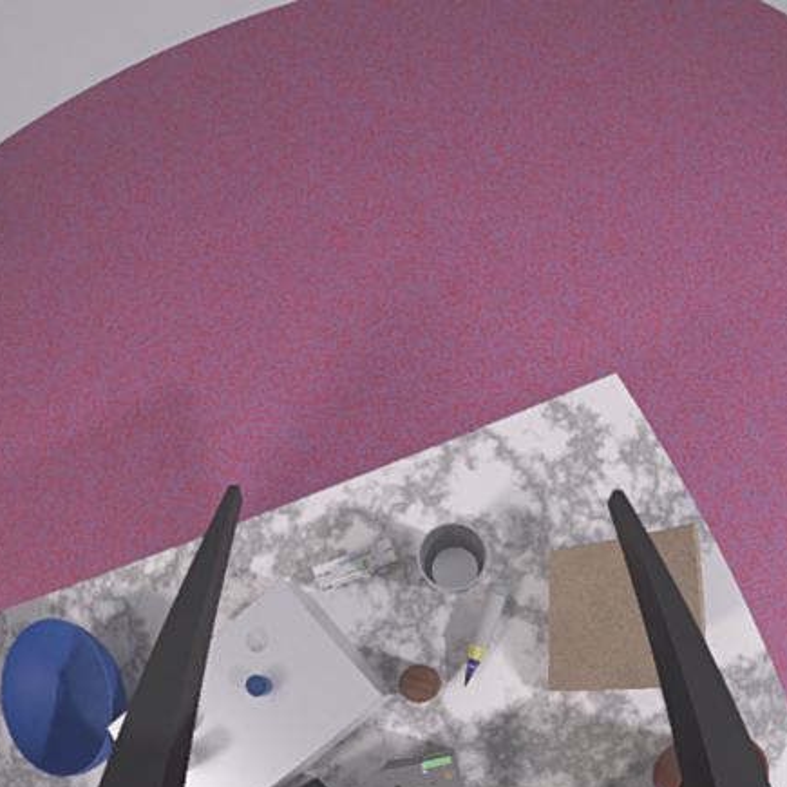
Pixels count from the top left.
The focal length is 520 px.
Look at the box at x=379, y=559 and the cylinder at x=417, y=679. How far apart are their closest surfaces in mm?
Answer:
92
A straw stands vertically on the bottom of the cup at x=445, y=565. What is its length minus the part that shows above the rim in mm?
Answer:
53
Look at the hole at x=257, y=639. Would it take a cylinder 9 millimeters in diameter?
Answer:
Yep.
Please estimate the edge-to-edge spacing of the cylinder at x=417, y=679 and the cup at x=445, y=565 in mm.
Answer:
61
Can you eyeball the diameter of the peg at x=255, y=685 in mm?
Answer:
17
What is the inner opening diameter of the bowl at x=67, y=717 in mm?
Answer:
154
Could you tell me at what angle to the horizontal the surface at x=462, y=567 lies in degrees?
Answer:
0
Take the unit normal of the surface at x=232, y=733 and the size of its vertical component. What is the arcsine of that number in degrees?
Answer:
90
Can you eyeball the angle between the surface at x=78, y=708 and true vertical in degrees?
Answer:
90
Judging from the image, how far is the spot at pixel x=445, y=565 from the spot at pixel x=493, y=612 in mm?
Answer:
61
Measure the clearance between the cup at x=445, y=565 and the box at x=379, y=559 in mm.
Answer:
26
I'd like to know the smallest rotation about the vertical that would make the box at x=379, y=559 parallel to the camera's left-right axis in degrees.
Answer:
20
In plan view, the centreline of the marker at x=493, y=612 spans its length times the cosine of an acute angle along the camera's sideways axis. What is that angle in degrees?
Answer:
70
